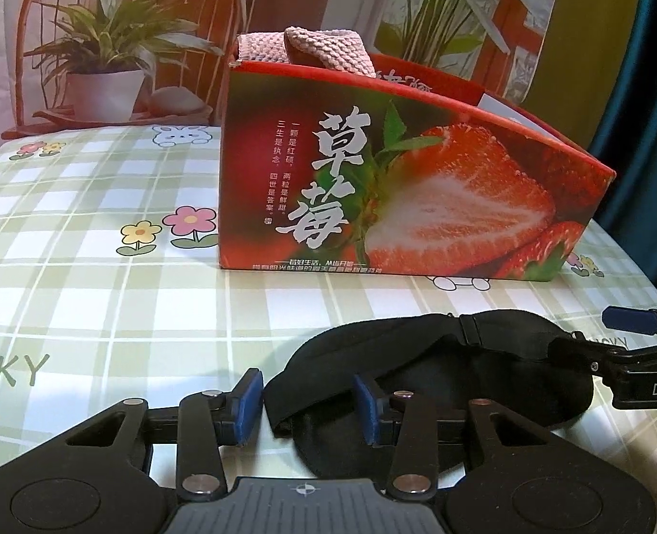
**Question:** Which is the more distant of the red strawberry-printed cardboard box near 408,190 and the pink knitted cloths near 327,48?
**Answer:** It's the red strawberry-printed cardboard box.

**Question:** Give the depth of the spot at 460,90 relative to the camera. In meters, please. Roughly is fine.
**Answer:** Close to 0.37 m.

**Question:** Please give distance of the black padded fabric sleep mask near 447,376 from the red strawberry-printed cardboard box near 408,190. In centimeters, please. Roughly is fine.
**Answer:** 10 cm

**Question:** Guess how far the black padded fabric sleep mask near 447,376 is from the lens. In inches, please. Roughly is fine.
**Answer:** 7 in.

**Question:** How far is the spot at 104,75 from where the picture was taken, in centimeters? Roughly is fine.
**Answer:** I'd say 40 cm.

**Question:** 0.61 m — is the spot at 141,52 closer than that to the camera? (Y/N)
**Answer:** Y.

